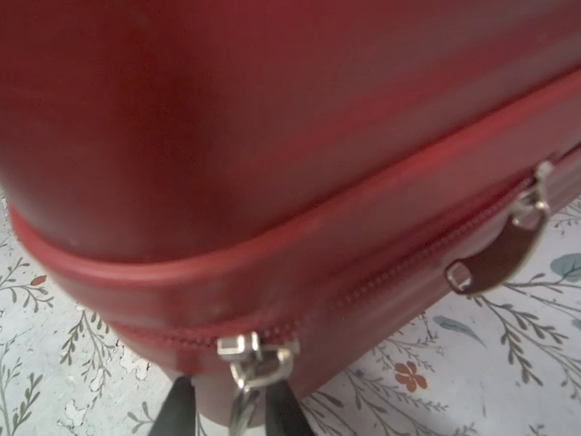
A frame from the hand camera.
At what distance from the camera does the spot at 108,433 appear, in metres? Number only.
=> 0.163
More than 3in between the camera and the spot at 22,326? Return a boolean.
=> true
